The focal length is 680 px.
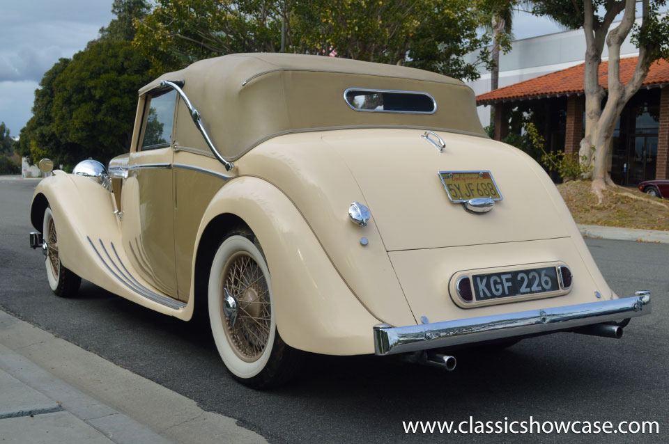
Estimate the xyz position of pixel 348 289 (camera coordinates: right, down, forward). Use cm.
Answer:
(6, 31, 309)

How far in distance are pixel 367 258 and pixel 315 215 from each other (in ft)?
1.11

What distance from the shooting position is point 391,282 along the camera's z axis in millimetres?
3127

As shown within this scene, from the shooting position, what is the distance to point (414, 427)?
308cm

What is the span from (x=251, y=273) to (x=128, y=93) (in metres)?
35.0

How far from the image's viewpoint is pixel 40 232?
650 centimetres

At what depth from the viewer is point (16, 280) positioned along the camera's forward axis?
269 inches

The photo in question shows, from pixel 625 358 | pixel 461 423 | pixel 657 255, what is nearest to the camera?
pixel 461 423

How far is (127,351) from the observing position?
4.35m

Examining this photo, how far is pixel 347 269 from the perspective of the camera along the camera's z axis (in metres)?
3.13

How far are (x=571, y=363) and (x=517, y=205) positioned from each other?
3.61ft

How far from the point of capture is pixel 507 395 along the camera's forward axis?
138 inches

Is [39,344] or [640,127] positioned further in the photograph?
[640,127]

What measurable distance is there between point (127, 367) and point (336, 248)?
1.67 metres

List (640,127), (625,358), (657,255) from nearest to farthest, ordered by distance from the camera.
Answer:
(625,358) → (657,255) → (640,127)

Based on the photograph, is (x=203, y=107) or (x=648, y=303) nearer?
(x=648, y=303)

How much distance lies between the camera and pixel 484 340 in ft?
10.0

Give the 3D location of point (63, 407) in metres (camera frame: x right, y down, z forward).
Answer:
(-1.24, 0.85, 3.10)

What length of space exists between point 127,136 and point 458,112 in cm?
3611

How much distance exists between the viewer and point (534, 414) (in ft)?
10.6

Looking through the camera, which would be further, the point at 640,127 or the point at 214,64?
the point at 640,127

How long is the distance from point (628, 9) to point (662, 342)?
42.5 ft

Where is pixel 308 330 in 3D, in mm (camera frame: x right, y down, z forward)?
(-118, 491, 3051)
